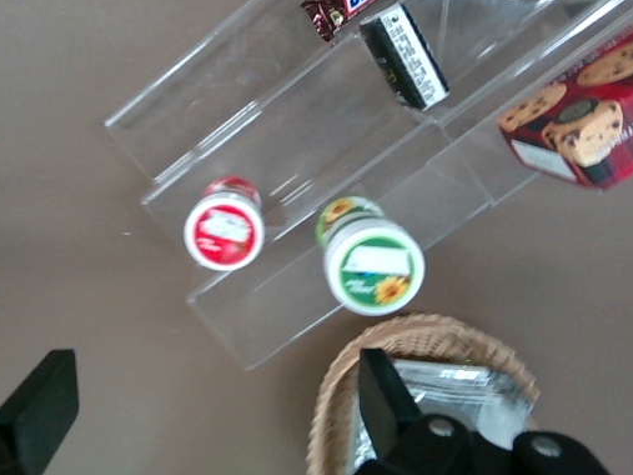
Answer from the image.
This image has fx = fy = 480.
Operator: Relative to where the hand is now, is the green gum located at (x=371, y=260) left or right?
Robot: From what I can see, right.
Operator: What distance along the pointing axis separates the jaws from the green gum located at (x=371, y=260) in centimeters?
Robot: Close to 12.3 cm.
